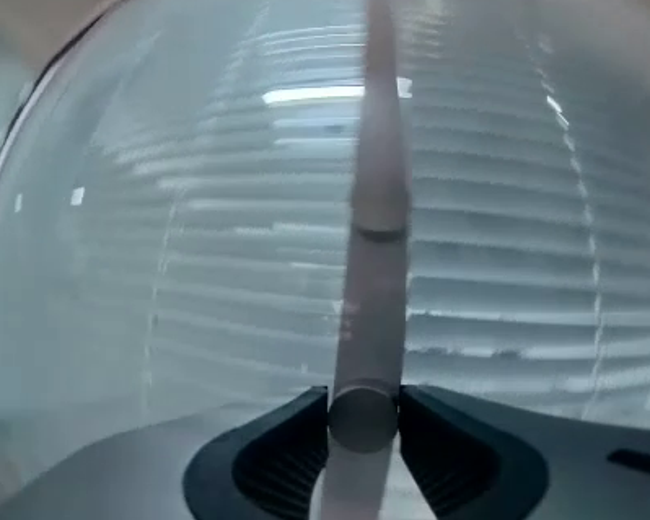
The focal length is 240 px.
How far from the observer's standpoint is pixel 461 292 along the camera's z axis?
13.5 cm

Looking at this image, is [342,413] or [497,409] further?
[342,413]

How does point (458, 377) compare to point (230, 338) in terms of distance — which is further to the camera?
point (230, 338)

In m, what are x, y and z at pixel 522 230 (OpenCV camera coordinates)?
(0.132, -0.021, 0.133)

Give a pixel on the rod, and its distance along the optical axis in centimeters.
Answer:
[372,170], 13.1 centimeters

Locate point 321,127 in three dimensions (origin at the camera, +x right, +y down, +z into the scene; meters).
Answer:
(-0.005, -0.107, 0.186)

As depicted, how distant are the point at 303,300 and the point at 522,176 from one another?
17.9 cm

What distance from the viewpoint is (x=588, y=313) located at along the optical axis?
110mm

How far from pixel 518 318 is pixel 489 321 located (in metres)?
0.021

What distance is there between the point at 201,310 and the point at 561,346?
251 mm

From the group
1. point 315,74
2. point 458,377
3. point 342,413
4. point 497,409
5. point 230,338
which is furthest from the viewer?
point 315,74

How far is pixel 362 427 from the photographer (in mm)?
92

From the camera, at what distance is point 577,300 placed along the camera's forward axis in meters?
0.115

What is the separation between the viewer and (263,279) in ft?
0.546

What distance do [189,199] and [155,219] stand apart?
40 mm

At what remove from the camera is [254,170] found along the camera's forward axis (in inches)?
7.45

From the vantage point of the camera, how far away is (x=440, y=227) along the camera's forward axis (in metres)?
0.146

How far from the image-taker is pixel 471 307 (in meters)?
0.132
